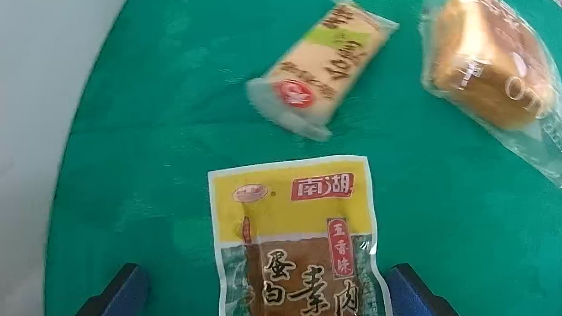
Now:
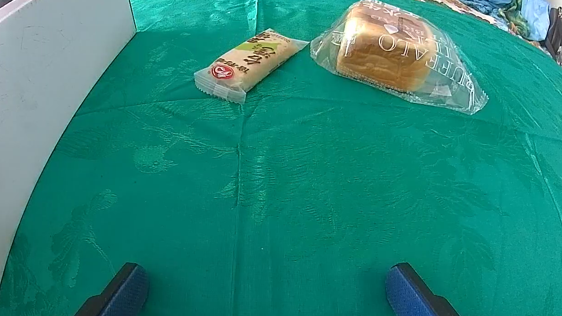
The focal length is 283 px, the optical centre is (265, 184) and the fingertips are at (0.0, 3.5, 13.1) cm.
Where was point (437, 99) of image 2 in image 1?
[533, 157]
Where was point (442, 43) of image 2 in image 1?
[557, 90]
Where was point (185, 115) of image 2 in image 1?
[234, 157]
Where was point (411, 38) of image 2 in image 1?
[537, 85]
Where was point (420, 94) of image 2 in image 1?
[515, 138]
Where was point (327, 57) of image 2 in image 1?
[426, 63]
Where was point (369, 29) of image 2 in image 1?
[497, 59]
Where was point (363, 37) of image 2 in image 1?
[489, 70]
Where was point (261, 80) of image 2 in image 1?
[345, 99]
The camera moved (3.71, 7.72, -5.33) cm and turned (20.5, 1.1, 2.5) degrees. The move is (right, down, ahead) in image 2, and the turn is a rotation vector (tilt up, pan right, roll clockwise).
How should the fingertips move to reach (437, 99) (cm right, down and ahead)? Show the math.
In image 1: (533, 157)
Lens distortion: large, but it mostly cancels out here
Corrected for the turn = (533, 157) rotated by (-20.5, -1.1, -2.5) degrees = (530, 248)
Shift in y = 248 - 99 = 149 px
Pixels from centre = 248 - 184 = 64 px
Depth = (focal length * move down - pixels from centre * move ahead) / shift = (283 * 7.72 - 64 * (-5.33)) / 149 = (2184.76 - (-341.12)) / 149 = 2525.88 / 149 = 17.0 cm
Right of the camera ~ 12.5 cm
Down from the camera ~ -6.1 cm
Offset = (right, down, depth) - fingertips = (12.5, -6.1, 17.0) - (0.0, 3.5, 13.1) = (12.5, -9.6, 3.9) cm
Between the fingers? no
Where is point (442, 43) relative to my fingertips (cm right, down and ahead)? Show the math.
In image 1: (557, 90)
Lens distortion: large, but it mostly cancels out here
Corrected for the turn = (557, 90) rotated by (-20.5, -1.1, -2.5) degrees = (528, 184)
Shift in y = 184 - 43 = 141 px
Pixels from centre = 184 - 184 = 0 px
Depth = (focal length * move down - pixels from centre * move ahead) / shift = (283 * 7.72 - 0 * (-5.33)) / 141 = (2184.76 - 0) / 141 = 2184.76 / 141 = 15.5 cm
Right of the camera ~ 12.8 cm
Down from the camera ~ -10.2 cm
Offset = (right, down, depth) - fingertips = (12.8, -10.2, 15.5) - (0.0, 3.5, 13.1) = (12.8, -13.7, 2.4) cm
Between the fingers? no
